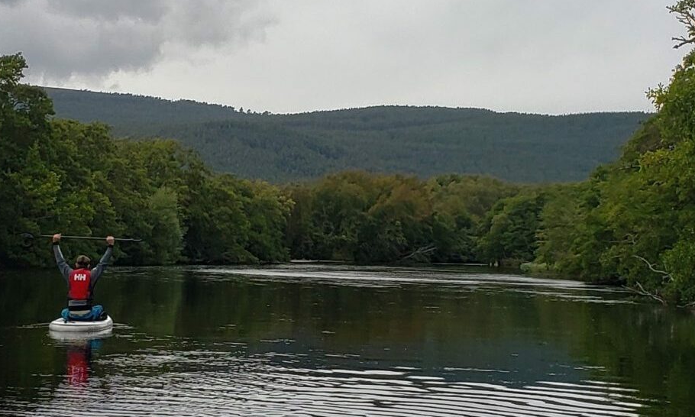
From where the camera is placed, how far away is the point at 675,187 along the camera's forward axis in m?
47.0

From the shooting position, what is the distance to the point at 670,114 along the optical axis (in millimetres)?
29045

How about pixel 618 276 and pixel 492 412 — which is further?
pixel 618 276

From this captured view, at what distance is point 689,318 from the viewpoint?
4486cm

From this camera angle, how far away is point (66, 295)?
4896 centimetres

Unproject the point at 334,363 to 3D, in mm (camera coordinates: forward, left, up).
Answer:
(25543, 288, -3519)

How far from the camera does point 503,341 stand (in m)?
31.9

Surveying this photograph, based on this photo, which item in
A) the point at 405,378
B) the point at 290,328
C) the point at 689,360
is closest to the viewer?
the point at 405,378

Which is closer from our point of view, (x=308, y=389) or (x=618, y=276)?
(x=308, y=389)

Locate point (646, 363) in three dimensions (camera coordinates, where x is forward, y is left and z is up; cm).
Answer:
(2710, -720, -374)

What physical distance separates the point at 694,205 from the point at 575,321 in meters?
7.59

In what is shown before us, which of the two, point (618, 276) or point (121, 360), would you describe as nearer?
point (121, 360)

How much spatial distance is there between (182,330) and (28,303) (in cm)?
1174

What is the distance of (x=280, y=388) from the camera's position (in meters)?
21.1

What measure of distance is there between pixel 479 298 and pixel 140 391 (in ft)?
120

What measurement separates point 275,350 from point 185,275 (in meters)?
51.1

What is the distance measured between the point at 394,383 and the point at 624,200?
1588 inches

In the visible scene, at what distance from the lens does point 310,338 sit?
1231 inches

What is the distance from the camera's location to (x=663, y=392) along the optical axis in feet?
72.1

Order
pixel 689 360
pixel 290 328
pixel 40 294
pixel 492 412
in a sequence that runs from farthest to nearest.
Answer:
1. pixel 40 294
2. pixel 290 328
3. pixel 689 360
4. pixel 492 412

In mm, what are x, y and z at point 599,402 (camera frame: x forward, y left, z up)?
(20315, -4554, -3506)

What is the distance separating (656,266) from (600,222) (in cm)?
1982

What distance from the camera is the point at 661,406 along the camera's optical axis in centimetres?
2000
